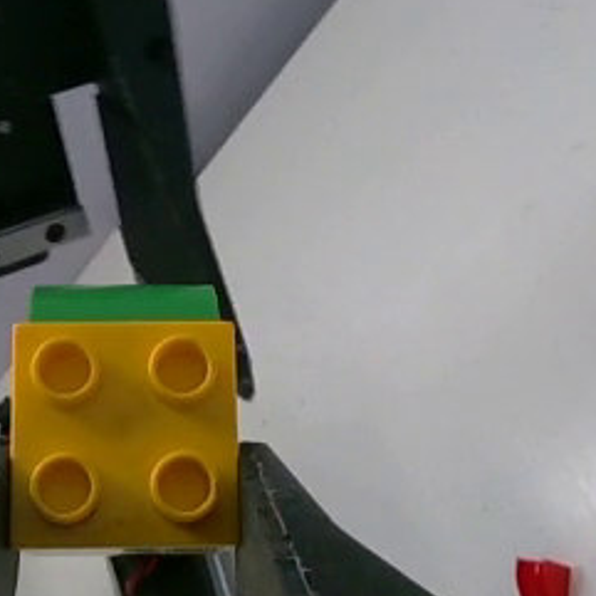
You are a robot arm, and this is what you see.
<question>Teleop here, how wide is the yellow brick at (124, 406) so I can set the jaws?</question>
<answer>Around 30mm</answer>
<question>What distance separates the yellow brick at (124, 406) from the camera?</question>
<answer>Around 133mm</answer>
